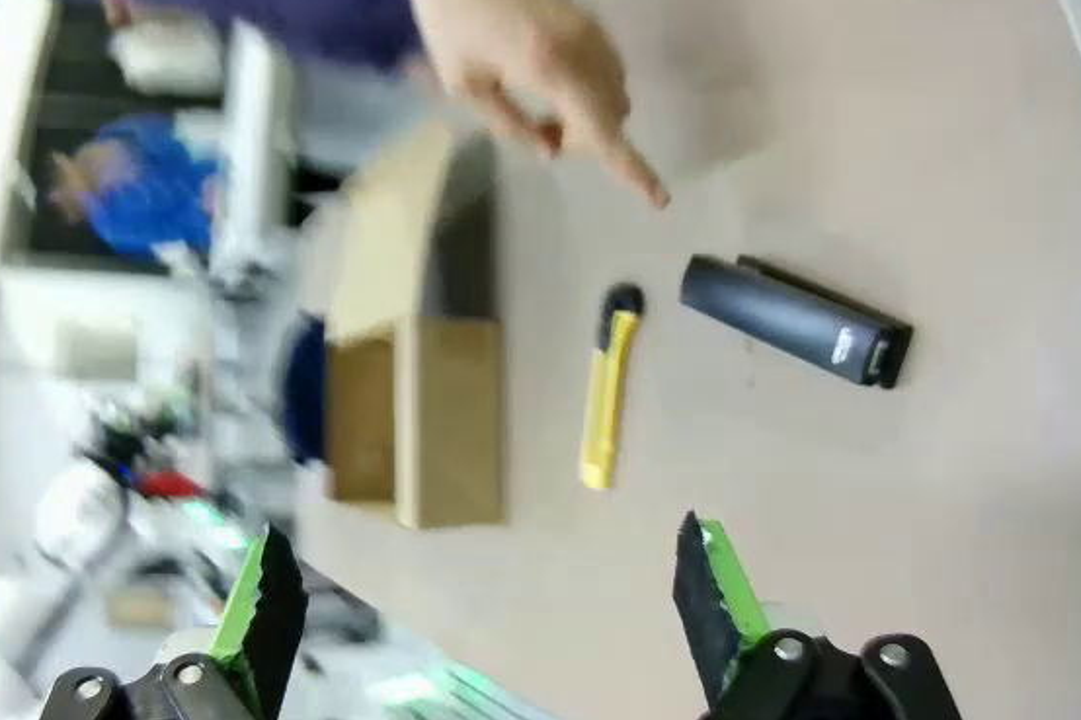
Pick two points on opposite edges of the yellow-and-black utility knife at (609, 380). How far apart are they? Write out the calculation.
Actual size ~ 14.5 cm
Endpoints: (591, 486), (626, 284)
Size in the image = sqrt((626 - 591)**2 + (486 - 284)**2) = 205 px
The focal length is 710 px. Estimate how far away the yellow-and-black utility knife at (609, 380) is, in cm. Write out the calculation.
Distance = focal length * actual size / size in the image = 710 * 14.5 / 205 = 50.2 cm
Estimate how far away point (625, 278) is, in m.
0.486
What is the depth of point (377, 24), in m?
0.682
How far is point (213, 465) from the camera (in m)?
2.429
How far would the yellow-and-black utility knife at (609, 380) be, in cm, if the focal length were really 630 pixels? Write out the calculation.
Distance = focal length * actual size / size in the image = 630 * 14.5 / 205 = 44.6 cm
